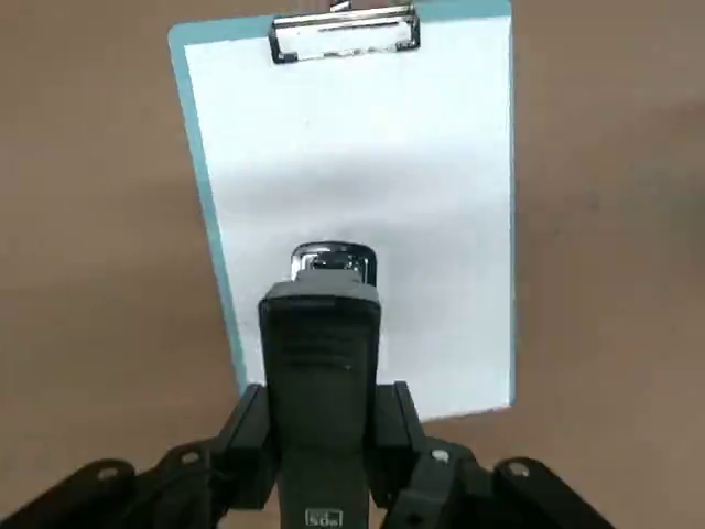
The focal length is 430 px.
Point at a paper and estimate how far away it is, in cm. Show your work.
Location: (452, 274)
Edge pixels: (207, 230), (514, 201)
Apparent size = √((514 - 207)² + (230 - 201)²) = 308 px
Real size ≈ 22.1 cm
Depth = focal length × real size / apparent size = 430 × 22.1 / 308 = 30.9 cm
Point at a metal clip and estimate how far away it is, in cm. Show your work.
Location: (344, 32)
Edge pixels: (268, 37), (418, 21)
Apparent size = √((418 - 268)² + (37 - 21)²) = 151 px
Real size ≈ 9.6 cm
Depth = focal length × real size / apparent size = 430 × 9.6 / 151 = 27.3 cm
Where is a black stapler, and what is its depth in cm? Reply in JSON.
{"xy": [322, 365], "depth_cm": 11.3}
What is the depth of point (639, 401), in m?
0.374
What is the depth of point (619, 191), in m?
0.320
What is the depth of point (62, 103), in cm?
26.8
